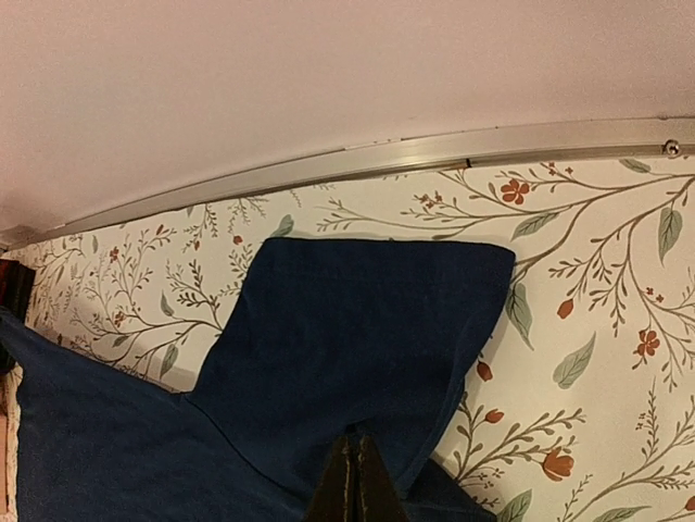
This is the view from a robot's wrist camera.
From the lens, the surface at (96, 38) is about 15 cm away.
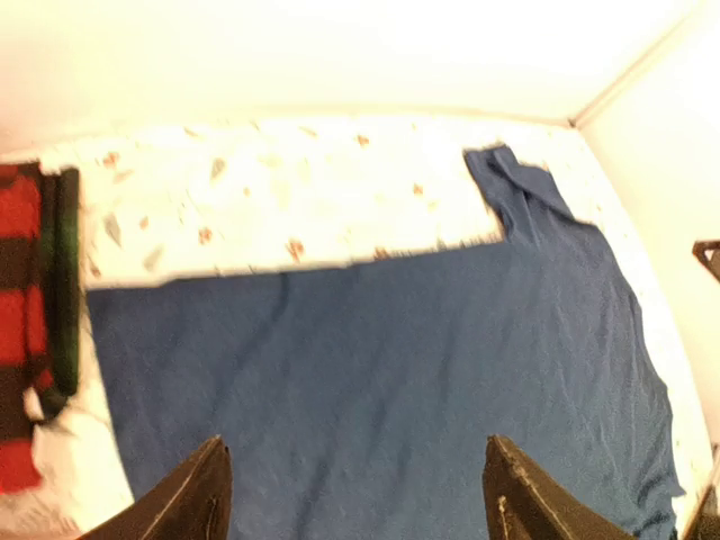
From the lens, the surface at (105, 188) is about 26 cm away.
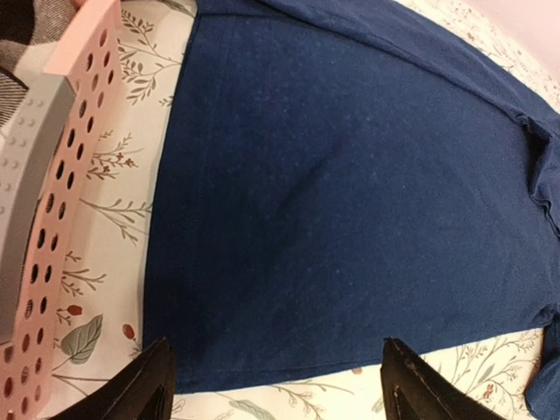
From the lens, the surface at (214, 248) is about 15 cm away.
